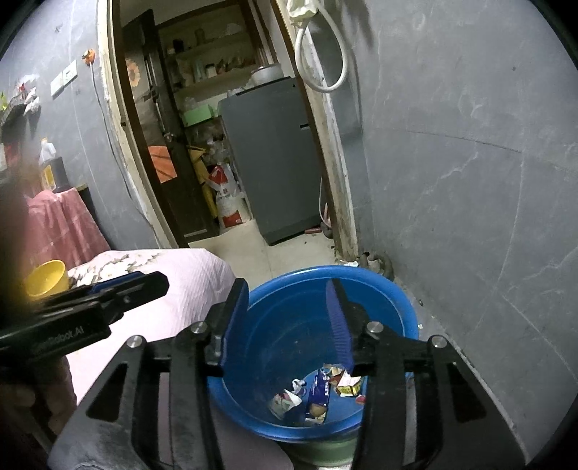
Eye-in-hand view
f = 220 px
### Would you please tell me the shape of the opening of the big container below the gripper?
Round

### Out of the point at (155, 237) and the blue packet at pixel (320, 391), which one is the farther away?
The point at (155, 237), I'd say.

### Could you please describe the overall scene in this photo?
The photo shows a worn indoor area with grey walls, where a gripper is held over a round blue tub with a few wrappers or packets inside. A cloth-covered surface is on the left, and an open doorway behind leads to a space with a grey cabinet-like object and cluttered shelves.

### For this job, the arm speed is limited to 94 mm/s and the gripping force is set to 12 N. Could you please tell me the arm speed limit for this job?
The arm speed limit is 94 mm/s.

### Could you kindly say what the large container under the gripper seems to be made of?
It seems to be made of plastic.

